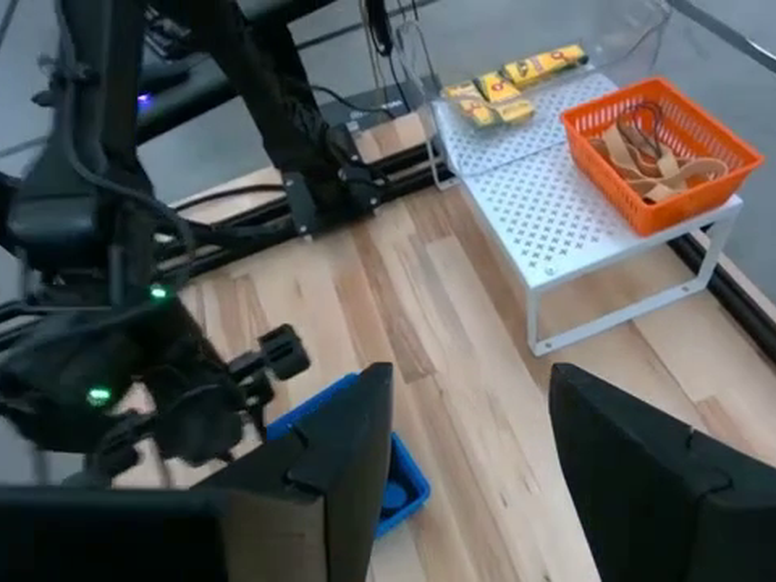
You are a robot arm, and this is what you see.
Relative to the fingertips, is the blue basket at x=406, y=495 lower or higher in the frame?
lower
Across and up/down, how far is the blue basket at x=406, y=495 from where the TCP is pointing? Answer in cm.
left 2.9; down 31.2
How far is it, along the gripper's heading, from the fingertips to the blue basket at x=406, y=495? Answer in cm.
32.0
